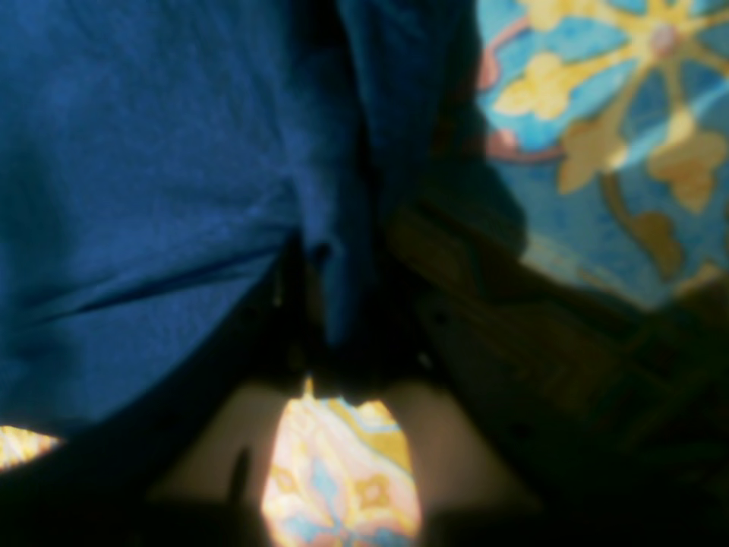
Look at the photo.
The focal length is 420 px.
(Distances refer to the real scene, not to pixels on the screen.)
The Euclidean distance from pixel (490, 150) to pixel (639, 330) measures 5.3 cm.
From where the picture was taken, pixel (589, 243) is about 9.7 cm away.
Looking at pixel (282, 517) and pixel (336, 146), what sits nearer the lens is pixel (336, 146).
